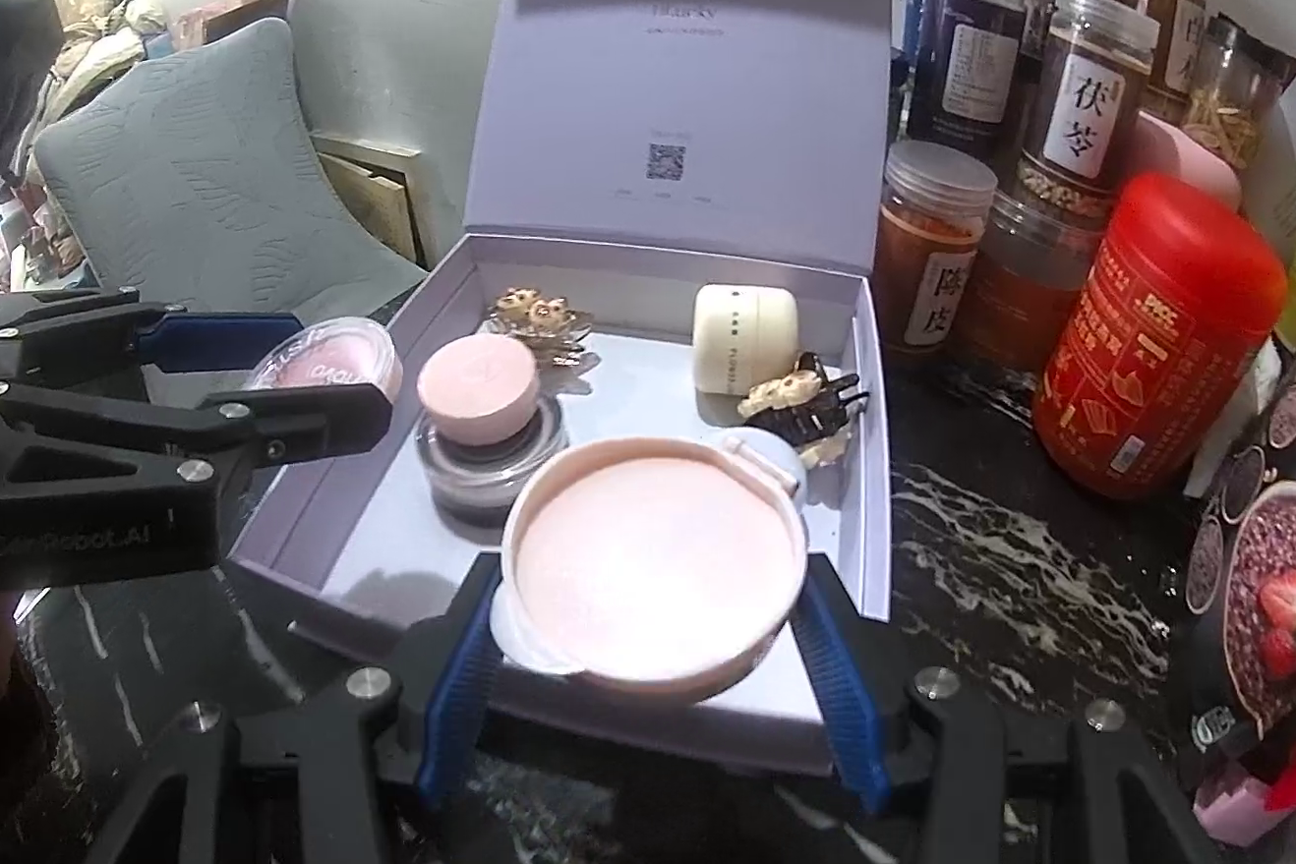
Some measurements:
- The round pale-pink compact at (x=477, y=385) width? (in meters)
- 0.049 meters.
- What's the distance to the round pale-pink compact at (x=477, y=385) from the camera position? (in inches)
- 9.4 inches.
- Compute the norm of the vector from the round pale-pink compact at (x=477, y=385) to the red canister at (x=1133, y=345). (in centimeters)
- 28.7 centimeters.
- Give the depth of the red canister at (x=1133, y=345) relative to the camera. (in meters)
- 0.205 meters.
